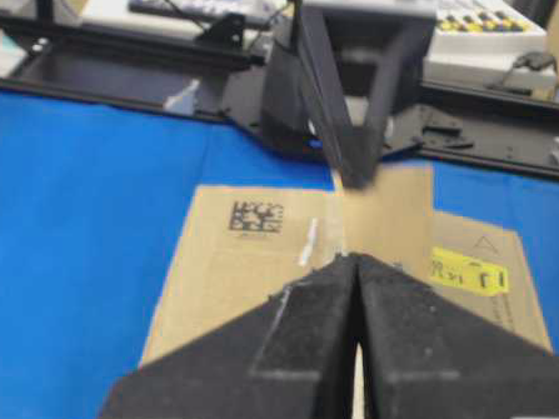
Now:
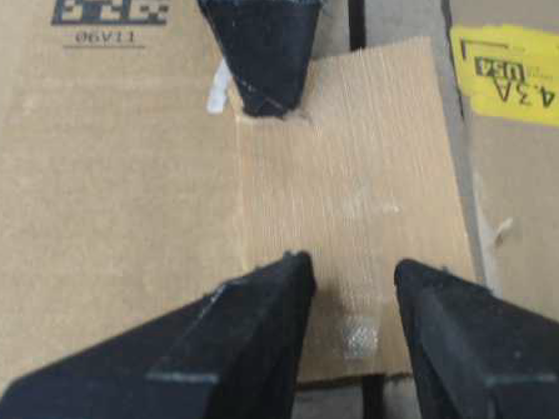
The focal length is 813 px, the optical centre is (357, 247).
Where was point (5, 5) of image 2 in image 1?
[207, 220]
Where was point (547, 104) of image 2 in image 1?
[451, 279]
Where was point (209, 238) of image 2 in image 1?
hidden
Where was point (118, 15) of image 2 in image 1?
[258, 227]
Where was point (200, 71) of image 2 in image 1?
[295, 251]
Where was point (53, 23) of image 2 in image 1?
[229, 228]
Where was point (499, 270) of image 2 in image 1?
hidden
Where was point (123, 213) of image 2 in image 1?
[261, 298]
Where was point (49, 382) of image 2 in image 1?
on the gripper
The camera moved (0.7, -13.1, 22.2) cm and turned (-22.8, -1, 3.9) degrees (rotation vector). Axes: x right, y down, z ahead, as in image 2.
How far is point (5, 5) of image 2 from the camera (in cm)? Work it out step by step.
In image 1: (207, 220)
Lens distortion: small
Without the rotation = (207, 220) rotated by (22.8, 1, -3.9) degrees = (195, -115)
Disparity in x = 195 - 5 = 190 px
Pixels from centre = 195 - 357 = -162 px
Depth = (focal length * move right - pixels from centre * move ahead) / disparity = (813 * 0.7 - (-162) * 22.2) / 190 = (569.1 - (-3596.4)) / 190 = 4165.5 / 190 = 21.9 cm
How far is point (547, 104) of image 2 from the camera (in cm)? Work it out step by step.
In image 1: (451, 279)
Lens distortion: small
Without the rotation = (451, 279) rotated by (22.8, 1, -3.9) degrees = (463, -66)
Disparity in y = -66 - 104 = -170 px
Pixels from centre = -66 - 247 = -313 px
Depth = (focal length * move down - pixels from centre * move ahead) / disparity = (813 * (-13.1) - (-313) * 22.2) / (-170) = (-10650.3 - (-6948.6)) / (-170) = -3701.7 / (-170) = 21.8 cm
